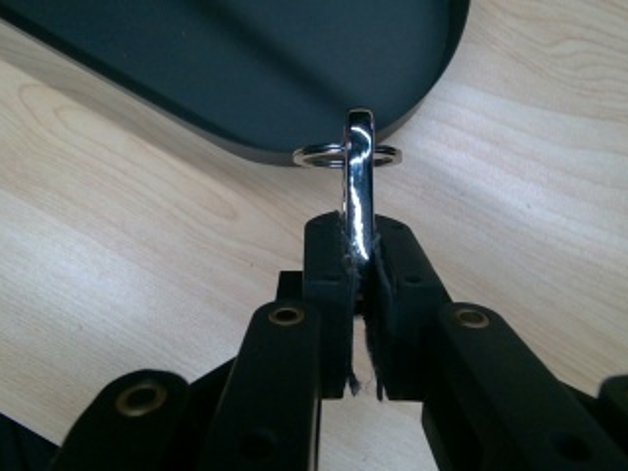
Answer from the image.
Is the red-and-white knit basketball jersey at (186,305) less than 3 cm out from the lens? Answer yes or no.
I don't see the red-and-white knit basketball jersey anywhere in the frame.
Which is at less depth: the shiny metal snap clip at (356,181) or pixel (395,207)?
The shiny metal snap clip at (356,181)
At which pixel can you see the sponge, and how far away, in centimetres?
No sponge in view, so I can't say.
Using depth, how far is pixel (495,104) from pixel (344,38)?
8 cm
